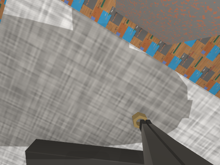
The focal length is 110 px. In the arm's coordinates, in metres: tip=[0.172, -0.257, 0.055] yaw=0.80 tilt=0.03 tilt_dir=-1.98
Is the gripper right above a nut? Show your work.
Nut: at (137, 116)
Where the gripper would land: (137, 109)
Error right in the image ≈ -0.001 m
Error up in the image ≈ -0.006 m
Image right, in the arm's axes = (cos(yaw), sin(yaw)) = (cos(0.80), sin(0.80)) = (0.697, 0.717)
Image up, in the arm's axes = (-sin(yaw), cos(yaw)) = (-0.717, 0.697)
Move = error right * image right + error up * image up = -0.001 * (0.697, 0.717) + (-0.006) * (-0.717, 0.697) = (0.004, -0.005) m
Goal = tip + move = (0.172, -0.257) + (0.004, -0.005) = (0.176, -0.262) m
Length of the move = sqrt(0.004^2 + (-0.005)^2) = 0.006 m
Lined up (within 0.02 m)? 0.006 < 0.02, so yes
